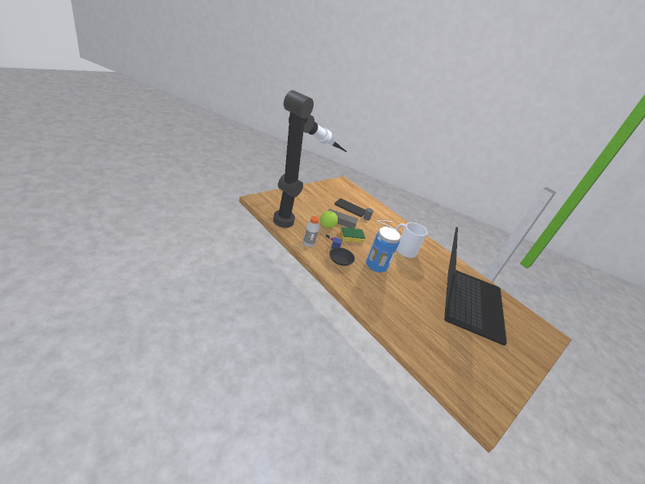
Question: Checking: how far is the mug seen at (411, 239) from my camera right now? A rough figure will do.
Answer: 1.4 m

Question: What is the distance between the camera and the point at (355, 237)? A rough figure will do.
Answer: 1.4 m

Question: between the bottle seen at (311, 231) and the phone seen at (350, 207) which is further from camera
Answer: the phone

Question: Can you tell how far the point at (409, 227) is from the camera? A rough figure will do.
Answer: 1.4 m

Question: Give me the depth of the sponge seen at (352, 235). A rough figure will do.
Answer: 1.4 m

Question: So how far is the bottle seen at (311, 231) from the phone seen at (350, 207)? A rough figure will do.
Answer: 0.4 m

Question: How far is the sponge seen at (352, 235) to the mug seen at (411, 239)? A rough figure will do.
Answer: 0.2 m

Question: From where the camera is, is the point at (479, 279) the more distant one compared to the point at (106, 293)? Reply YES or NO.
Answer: NO

